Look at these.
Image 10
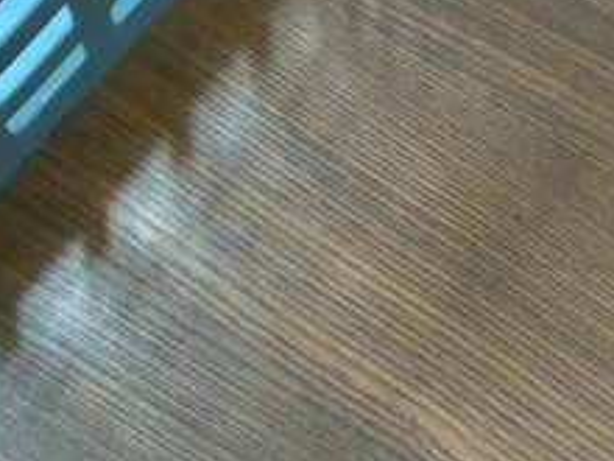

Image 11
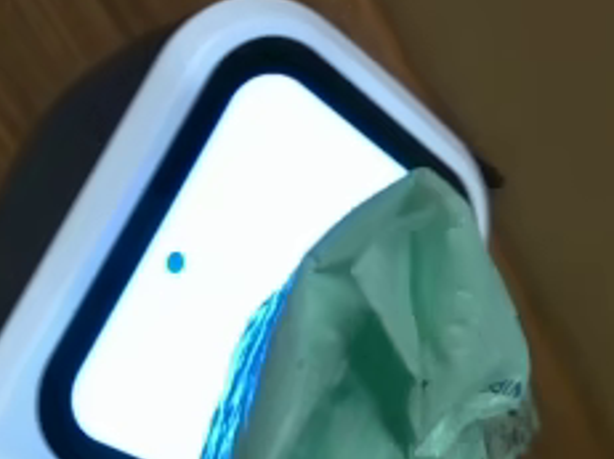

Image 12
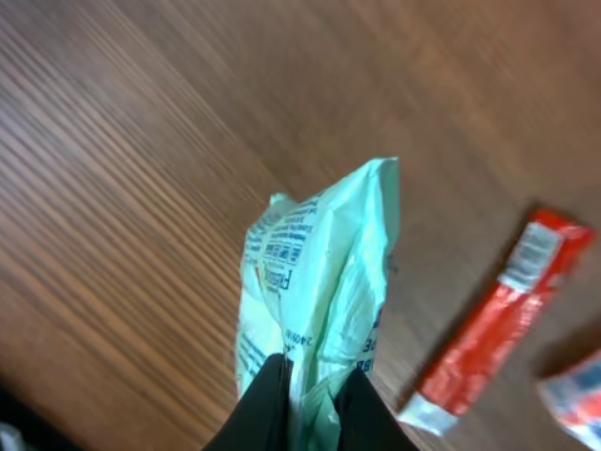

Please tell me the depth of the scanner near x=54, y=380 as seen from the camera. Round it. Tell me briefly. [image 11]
Maybe 14 centimetres.

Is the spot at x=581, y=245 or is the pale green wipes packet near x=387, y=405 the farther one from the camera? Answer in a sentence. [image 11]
That's the spot at x=581, y=245.

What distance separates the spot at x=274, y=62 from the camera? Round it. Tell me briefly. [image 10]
Approximately 28 centimetres.

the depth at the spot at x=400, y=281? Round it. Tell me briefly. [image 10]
26 centimetres, roughly.

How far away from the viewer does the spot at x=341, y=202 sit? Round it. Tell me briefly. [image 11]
17 centimetres or so.

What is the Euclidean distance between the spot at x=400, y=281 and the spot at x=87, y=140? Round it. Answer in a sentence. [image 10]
The distance is about 10 centimetres.

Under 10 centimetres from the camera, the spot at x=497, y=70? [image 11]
no

